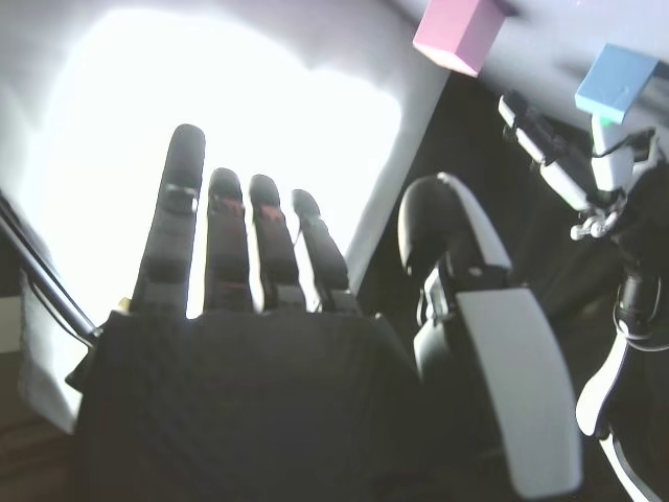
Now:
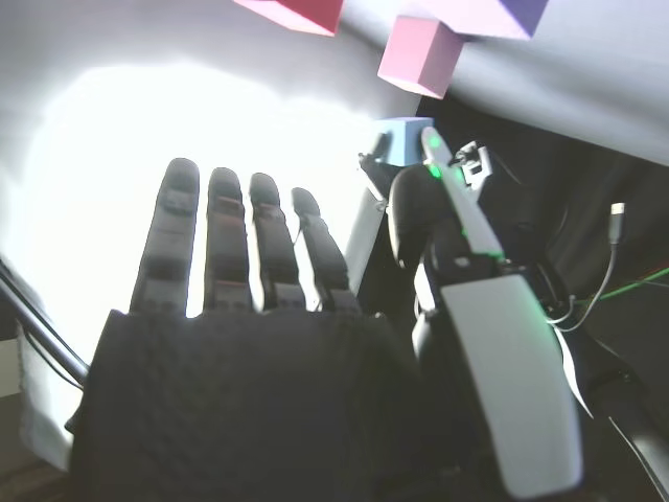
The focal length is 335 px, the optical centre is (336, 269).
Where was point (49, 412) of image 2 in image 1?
[49, 366]
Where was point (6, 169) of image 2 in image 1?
[24, 109]
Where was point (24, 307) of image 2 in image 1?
[30, 256]
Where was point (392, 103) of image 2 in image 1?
[418, 79]
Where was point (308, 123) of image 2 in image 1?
[332, 93]
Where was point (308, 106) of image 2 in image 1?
[334, 74]
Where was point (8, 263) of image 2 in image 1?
[18, 208]
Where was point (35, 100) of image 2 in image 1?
[55, 37]
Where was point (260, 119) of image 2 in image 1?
[284, 83]
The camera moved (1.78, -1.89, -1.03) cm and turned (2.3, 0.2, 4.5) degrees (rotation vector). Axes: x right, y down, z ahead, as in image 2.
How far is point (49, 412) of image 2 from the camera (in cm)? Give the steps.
In image 1: (49, 366)
Lens distortion: too large to triangulate
Estimated depth ~ 48.7 cm
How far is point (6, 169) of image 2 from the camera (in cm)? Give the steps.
In image 1: (24, 109)
Lens distortion: too large to triangulate
Estimated depth ~ 32.2 cm
